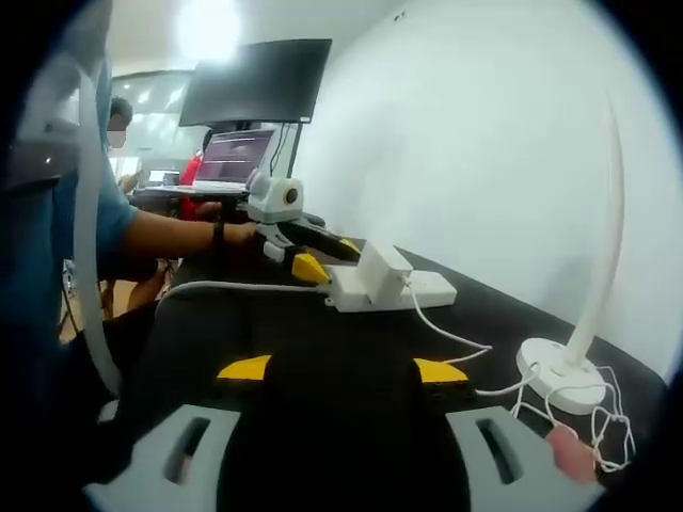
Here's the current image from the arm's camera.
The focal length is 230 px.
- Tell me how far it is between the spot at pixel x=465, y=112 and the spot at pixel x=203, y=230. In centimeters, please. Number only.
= 84.4
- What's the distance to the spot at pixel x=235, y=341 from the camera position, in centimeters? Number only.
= 15.5
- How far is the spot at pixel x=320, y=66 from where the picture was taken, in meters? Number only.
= 0.549
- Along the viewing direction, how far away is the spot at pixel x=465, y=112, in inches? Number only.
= 22.8
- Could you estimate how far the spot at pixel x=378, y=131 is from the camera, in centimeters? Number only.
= 103.2
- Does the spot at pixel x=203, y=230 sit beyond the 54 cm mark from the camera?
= No
